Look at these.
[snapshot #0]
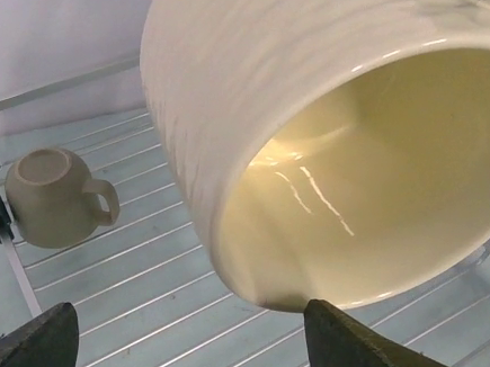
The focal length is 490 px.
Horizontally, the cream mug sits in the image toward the right.
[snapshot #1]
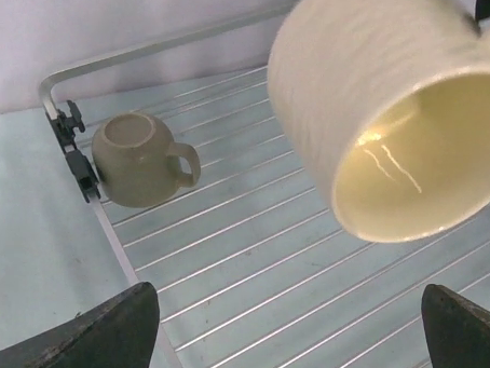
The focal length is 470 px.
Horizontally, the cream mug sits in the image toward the right.
